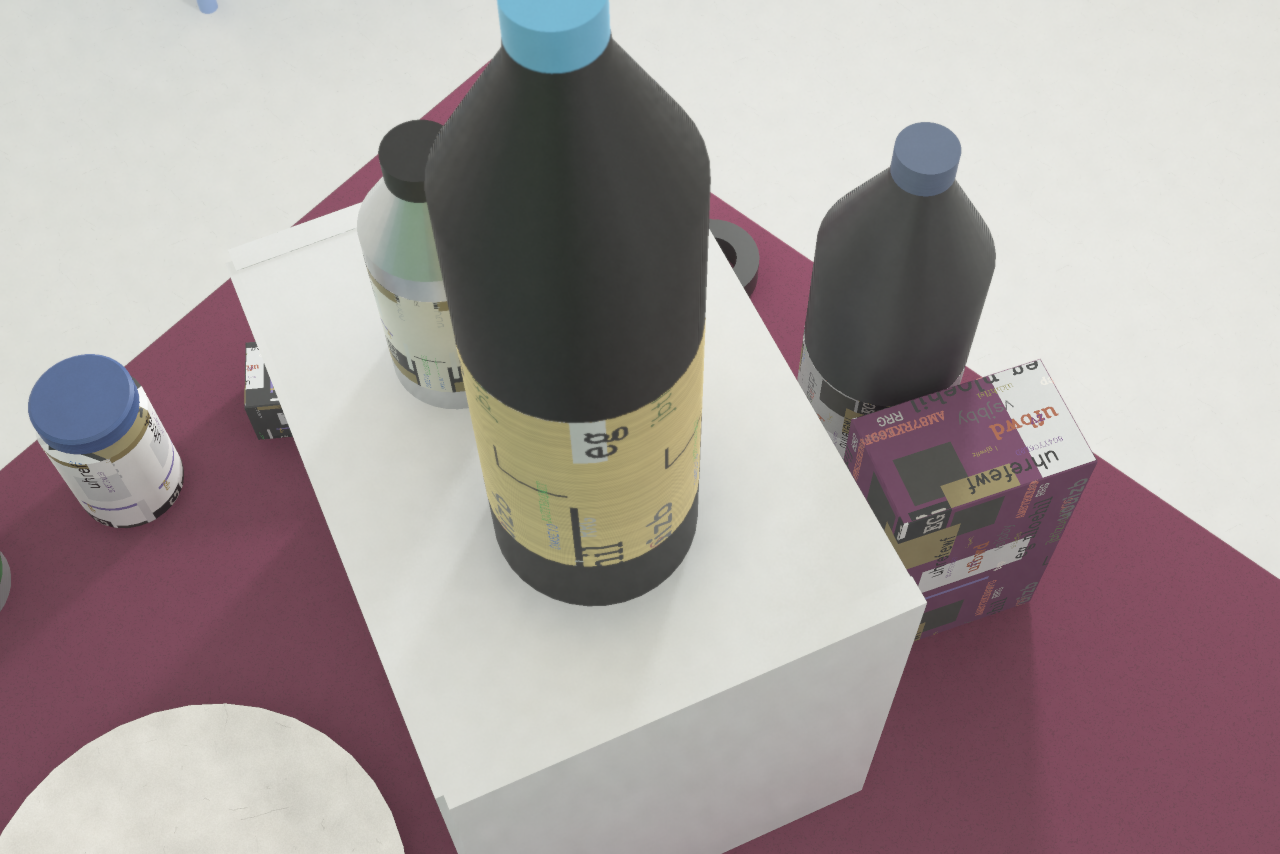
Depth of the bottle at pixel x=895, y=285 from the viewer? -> Approximately 77.5 centimetres.
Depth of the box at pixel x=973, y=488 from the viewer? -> Approximately 80.6 centimetres.
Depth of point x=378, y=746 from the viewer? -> Approximately 92.8 centimetres.
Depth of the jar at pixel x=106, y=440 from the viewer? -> Approximately 91.1 centimetres.
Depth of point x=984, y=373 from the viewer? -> Approximately 212.8 centimetres.
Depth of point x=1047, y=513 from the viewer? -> Approximately 85.1 centimetres.
